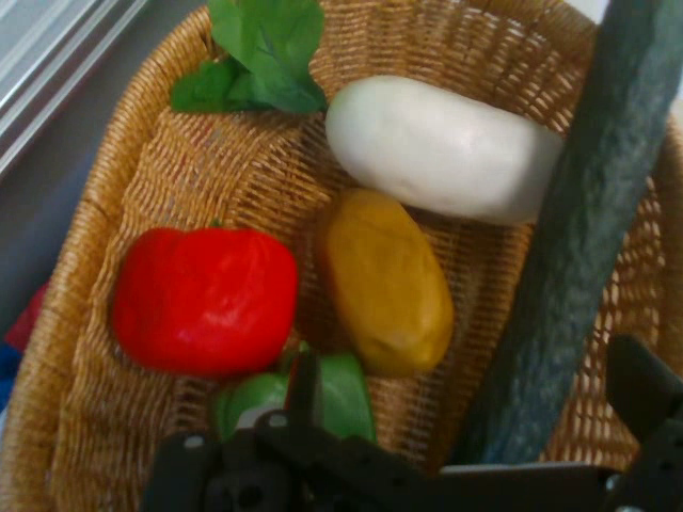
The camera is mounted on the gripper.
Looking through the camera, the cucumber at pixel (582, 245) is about 10.5 inches away.
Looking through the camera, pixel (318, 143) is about 14.0 inches away.
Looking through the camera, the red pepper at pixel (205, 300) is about 10.2 inches away.
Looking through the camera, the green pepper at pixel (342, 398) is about 10.5 inches away.
